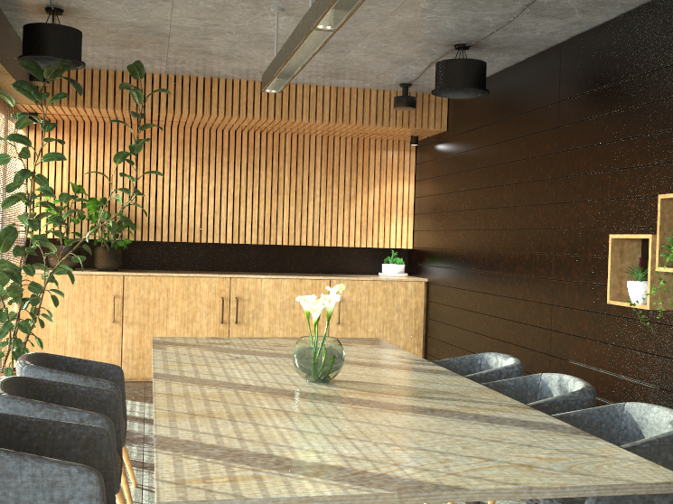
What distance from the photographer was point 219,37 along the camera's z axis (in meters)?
7.12

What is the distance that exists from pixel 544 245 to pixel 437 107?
297cm

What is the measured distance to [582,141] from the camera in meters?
6.57

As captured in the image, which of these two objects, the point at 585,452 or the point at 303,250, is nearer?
the point at 585,452

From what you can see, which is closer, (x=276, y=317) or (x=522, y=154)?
(x=522, y=154)

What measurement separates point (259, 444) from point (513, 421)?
1.23 m

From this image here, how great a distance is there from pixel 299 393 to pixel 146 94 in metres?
5.58

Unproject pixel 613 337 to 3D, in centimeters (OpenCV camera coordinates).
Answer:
(208, 64, 605)

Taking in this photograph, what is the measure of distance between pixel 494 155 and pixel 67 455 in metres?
5.77

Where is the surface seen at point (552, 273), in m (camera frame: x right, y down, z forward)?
(1.88, 0.18, 6.99)

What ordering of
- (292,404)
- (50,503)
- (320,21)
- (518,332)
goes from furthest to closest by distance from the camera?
(518,332)
(320,21)
(292,404)
(50,503)

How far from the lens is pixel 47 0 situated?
613cm

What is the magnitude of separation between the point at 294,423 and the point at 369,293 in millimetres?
6518

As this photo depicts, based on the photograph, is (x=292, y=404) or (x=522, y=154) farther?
(x=522, y=154)

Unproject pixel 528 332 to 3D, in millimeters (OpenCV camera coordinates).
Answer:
(1768, 743, 7388)

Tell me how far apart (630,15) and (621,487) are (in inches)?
169

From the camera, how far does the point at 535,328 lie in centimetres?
727

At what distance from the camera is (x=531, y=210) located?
7400 millimetres

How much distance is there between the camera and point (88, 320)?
917cm

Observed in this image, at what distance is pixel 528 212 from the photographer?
7.47 meters

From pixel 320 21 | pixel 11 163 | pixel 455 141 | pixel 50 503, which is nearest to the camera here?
pixel 50 503

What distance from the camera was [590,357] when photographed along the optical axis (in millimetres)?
6363

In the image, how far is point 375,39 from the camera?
23.1 ft
